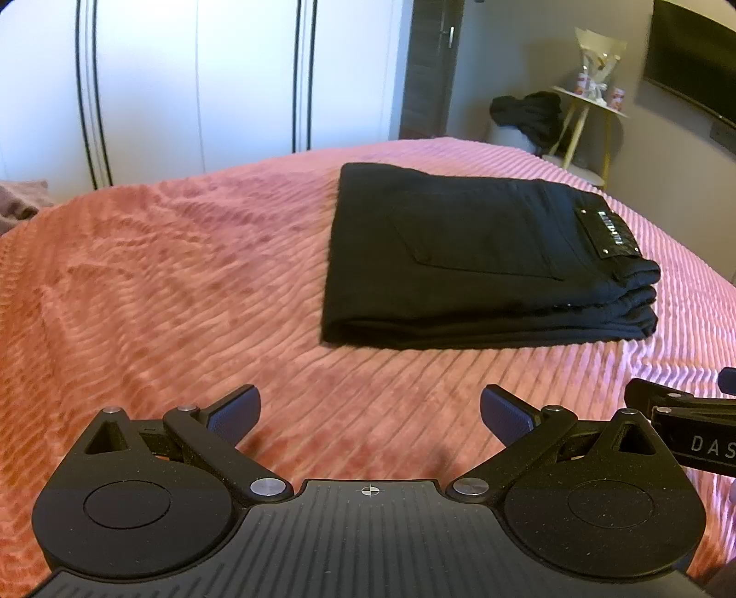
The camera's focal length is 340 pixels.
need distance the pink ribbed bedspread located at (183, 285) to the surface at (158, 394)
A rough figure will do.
Approx. 0.12 metres
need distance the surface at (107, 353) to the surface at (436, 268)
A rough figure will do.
Approx. 0.30 metres
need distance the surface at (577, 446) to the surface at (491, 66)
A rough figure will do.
Approx. 3.25 metres
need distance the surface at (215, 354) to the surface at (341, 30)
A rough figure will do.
Approx. 1.61 metres
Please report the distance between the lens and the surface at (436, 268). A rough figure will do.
Approx. 0.28 metres
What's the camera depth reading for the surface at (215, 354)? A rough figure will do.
Approx. 0.25 metres
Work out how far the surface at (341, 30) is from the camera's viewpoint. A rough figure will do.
Approx. 1.18 metres
